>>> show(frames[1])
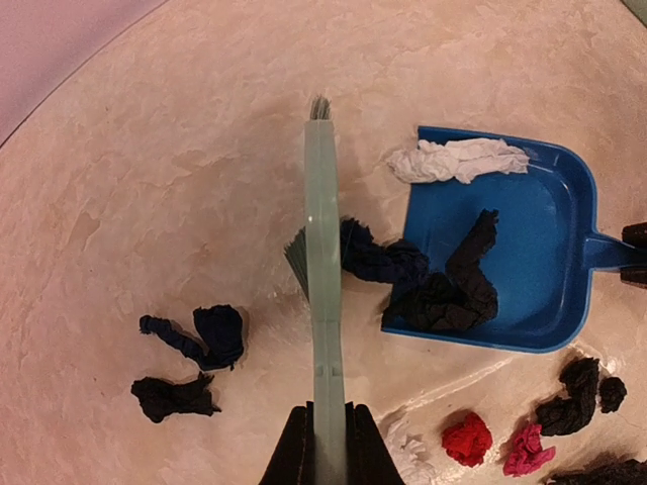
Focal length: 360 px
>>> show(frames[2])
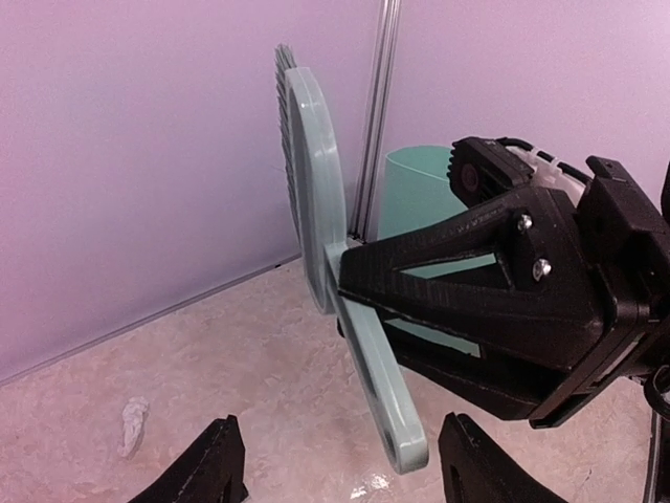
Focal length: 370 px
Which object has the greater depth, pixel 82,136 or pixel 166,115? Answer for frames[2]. It's pixel 166,115.
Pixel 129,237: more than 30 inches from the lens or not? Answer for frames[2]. No
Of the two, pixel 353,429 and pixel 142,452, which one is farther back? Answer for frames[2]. Pixel 353,429 is the more distant one.
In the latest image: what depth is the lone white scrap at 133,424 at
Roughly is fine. It's about 14 inches away.
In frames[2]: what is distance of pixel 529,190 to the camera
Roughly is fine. 5 inches or so.
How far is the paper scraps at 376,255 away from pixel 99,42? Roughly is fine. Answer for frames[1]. My estimate is 15 inches.
